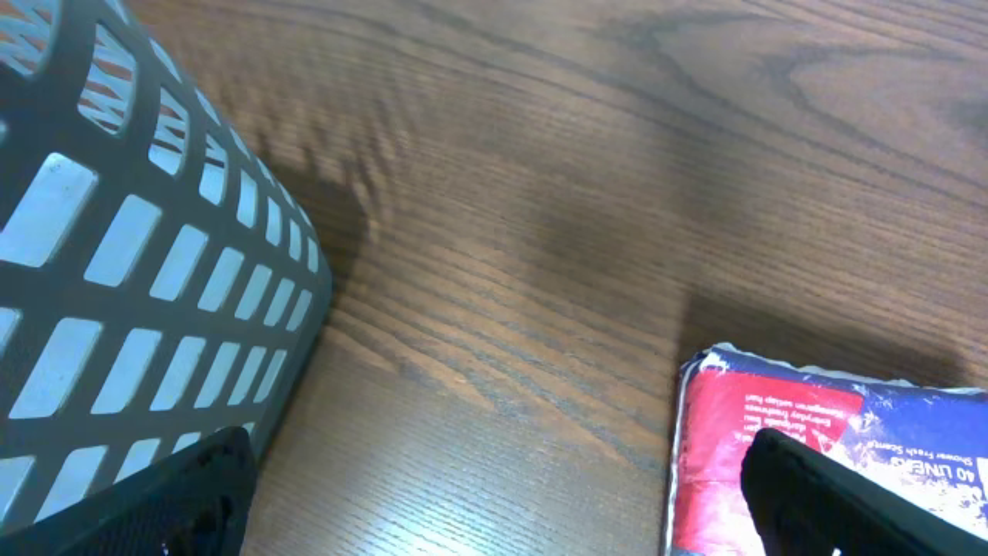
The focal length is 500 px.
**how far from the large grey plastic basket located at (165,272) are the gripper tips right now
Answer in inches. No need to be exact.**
Looks like 5 inches.

